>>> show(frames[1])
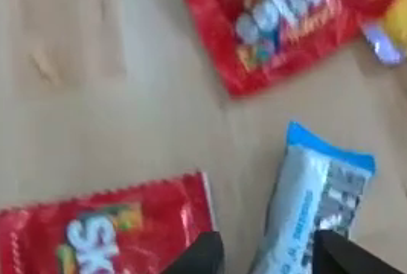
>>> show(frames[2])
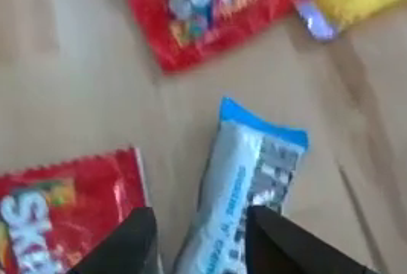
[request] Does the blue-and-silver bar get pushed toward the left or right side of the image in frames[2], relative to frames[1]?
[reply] left
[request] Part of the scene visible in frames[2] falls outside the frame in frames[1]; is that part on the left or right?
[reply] right
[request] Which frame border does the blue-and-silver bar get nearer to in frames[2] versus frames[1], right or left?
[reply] left
